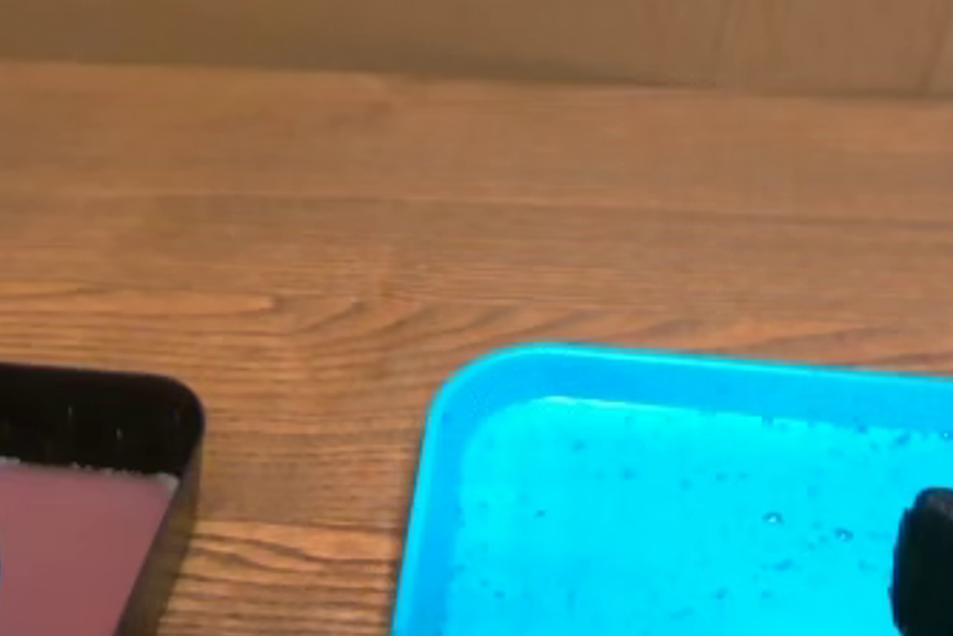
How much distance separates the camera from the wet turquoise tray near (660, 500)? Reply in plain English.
Depth: 30.8 centimetres.
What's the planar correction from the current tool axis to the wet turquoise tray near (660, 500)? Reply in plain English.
The gripper should go 7.2 centimetres right and 15.3 centimetres down.
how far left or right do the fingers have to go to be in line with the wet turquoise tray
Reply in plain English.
Looks like 7.2 centimetres right.
